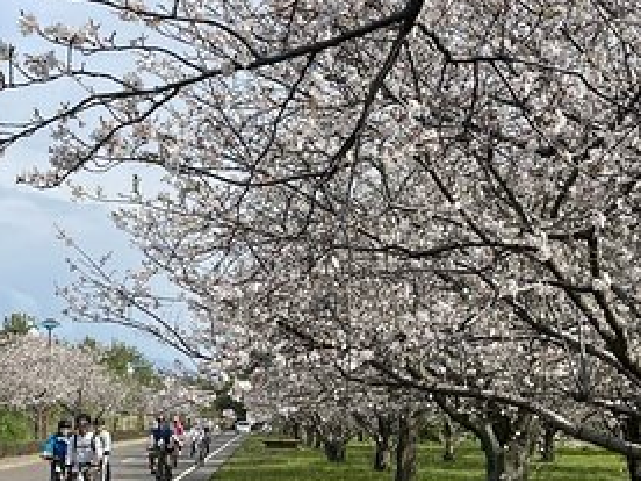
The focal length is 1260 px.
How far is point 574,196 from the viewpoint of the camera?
8.31 meters

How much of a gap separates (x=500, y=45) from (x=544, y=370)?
4.74 metres

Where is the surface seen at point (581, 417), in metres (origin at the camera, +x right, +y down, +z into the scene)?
(3.55, 2.40, 17.07)

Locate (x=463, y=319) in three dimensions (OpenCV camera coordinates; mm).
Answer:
(1094, 607, 9651)

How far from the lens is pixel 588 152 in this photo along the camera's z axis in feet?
25.7

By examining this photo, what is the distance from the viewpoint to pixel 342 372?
10.1 metres

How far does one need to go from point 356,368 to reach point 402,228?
1.30 meters

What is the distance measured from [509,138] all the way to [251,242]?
2.52 meters

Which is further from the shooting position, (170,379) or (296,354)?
(170,379)

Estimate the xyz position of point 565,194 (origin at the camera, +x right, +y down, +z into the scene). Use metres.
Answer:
(1.59, -0.30, 8.22)

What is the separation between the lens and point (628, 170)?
25.6 ft

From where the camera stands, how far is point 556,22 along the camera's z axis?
822 cm

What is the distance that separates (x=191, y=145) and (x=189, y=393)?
7.86 m

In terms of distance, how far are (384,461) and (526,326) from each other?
107 ft

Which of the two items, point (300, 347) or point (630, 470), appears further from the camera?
point (630, 470)

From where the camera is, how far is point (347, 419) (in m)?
32.7

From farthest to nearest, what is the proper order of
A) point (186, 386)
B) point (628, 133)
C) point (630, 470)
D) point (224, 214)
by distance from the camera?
1. point (630, 470)
2. point (186, 386)
3. point (224, 214)
4. point (628, 133)

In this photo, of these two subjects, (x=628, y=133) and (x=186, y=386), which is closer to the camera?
(x=628, y=133)

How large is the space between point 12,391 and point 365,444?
68.0ft

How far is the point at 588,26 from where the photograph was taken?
28.0 feet

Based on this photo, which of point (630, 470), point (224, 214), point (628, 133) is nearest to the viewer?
point (628, 133)

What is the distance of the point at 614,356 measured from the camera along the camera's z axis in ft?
29.8

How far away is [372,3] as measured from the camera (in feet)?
26.0
